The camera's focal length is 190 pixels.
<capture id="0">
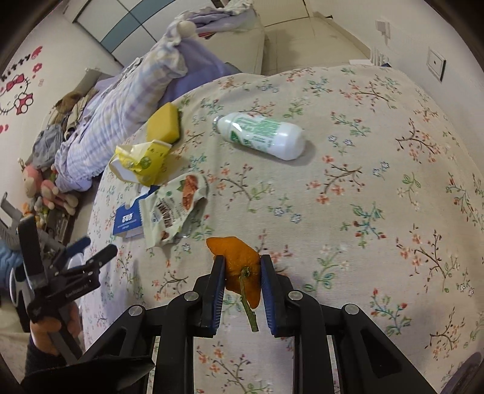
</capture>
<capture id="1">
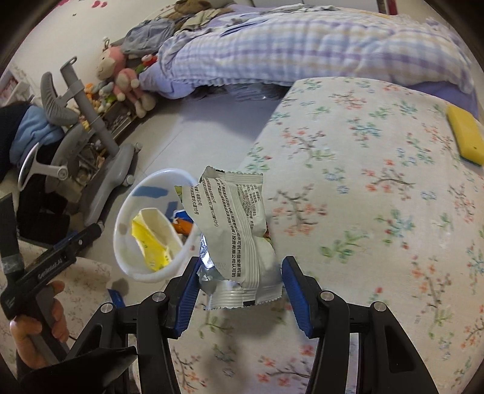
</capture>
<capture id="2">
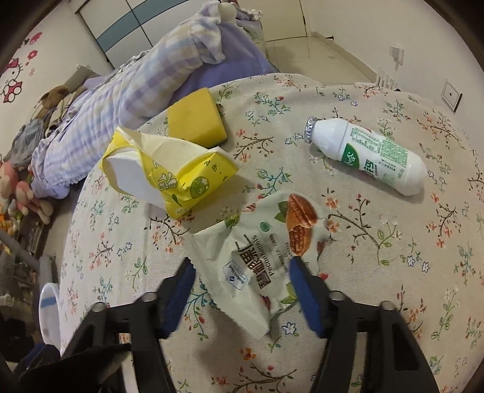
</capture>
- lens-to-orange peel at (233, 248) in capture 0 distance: 12.2 cm
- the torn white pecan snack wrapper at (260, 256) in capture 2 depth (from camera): 10.8 cm
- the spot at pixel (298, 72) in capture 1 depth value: 34.4 cm
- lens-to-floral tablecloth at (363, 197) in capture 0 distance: 14.5 cm
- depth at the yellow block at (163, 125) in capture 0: 26.3 cm
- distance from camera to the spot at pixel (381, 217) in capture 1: 13.6 cm
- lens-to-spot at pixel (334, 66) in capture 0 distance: 19.8 cm
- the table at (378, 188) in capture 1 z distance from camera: 14.7 cm
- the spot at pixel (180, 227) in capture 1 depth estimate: 30.6 cm
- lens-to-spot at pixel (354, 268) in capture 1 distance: 12.9 cm
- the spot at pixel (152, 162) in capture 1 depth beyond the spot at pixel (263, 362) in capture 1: 78.1 cm
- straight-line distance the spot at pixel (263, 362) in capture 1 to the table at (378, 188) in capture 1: 19.0 cm
